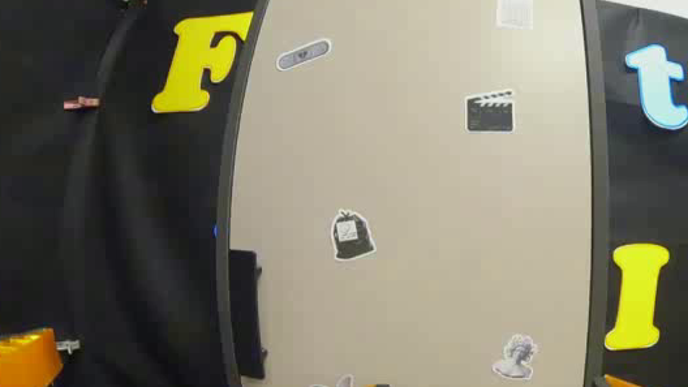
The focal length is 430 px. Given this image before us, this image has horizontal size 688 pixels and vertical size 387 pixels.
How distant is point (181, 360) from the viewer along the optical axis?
2.423 feet

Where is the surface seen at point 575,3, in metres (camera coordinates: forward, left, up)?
(0.273, -0.177, 0.184)

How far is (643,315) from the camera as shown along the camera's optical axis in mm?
629

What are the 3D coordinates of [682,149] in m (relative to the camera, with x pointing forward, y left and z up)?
(0.638, -0.673, 0.109)

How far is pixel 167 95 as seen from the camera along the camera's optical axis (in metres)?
0.78

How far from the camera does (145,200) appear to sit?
2.494ft

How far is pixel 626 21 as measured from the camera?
0.69 meters

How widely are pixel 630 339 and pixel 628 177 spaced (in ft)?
1.23

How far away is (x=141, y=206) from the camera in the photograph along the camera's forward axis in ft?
2.48

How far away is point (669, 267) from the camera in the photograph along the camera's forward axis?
0.62m

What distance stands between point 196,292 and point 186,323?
75mm

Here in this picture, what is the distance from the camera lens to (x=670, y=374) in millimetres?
597

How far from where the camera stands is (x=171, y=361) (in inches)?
28.98

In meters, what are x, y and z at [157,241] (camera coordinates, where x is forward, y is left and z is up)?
(0.757, 0.374, -0.100)

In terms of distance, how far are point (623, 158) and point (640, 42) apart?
1.039 feet
